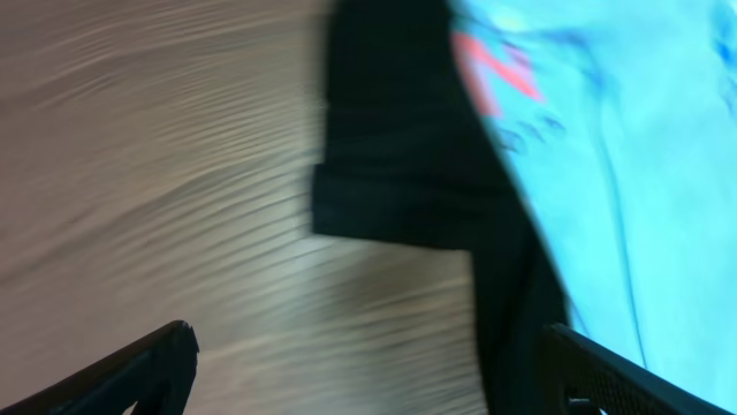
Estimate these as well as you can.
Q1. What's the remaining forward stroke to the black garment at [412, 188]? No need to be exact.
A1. The black garment at [412, 188]: 17 centimeters.

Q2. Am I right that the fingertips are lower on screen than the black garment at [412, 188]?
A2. Yes.

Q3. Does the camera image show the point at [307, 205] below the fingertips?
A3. No.

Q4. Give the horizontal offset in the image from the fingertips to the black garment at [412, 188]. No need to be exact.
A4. It comes to 3 centimeters to the right.

